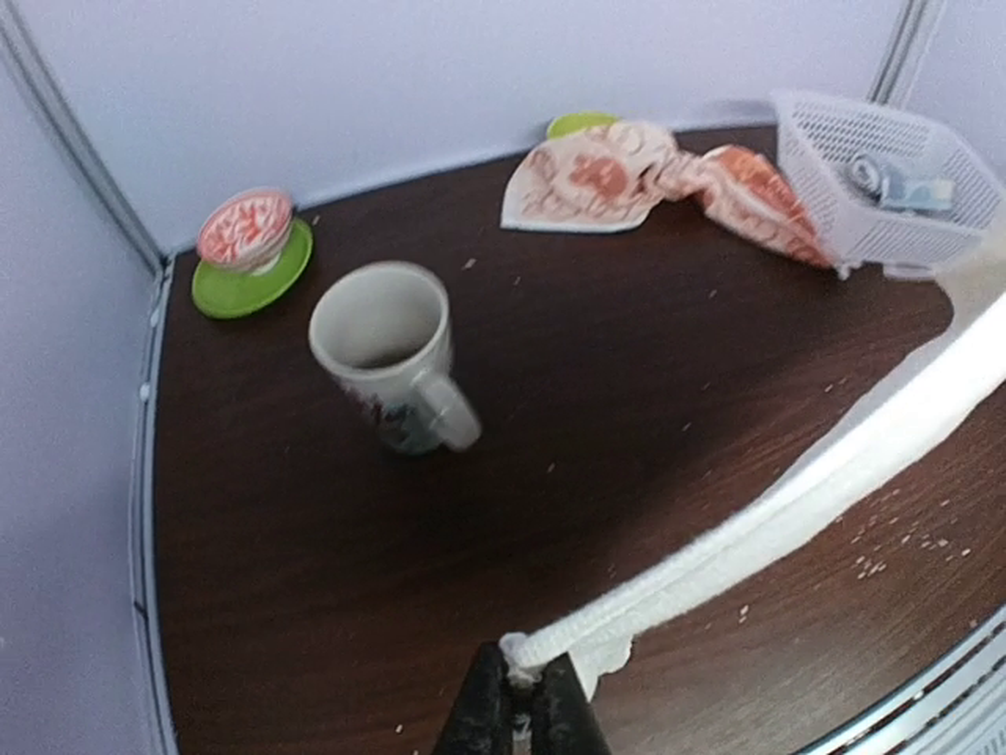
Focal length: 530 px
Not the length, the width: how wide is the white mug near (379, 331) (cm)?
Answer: 7.9 centimetres
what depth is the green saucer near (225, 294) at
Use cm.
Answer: Maybe 52.0 centimetres.
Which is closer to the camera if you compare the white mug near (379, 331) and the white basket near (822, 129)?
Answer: The closer one is the white mug.
